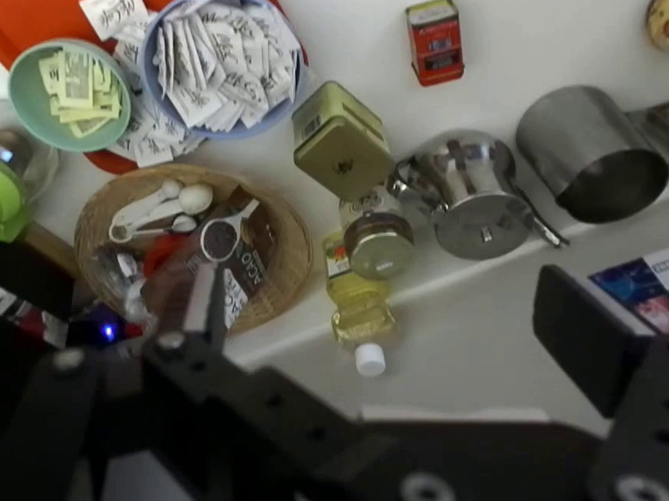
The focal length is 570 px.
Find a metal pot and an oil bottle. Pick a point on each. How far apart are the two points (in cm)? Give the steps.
Metal pot: pixel (460, 171), depth ≈ 57.9 cm
Oil bottle: pixel (364, 324), depth ≈ 63.0 cm
Difference across the image ≈ 18.8 cm
Depth difference = 63.0 - 57.9 = 5.1 cm
Straight-line distance = sqrt(difference across the image^2 + depth difference^2) = sqrt(18.8^2 + 5.1^2) = 19.5 cm
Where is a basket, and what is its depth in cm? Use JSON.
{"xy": [288, 270], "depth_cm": 74.1}
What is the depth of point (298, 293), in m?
0.766
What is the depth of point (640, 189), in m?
0.552
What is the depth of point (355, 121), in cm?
55.4
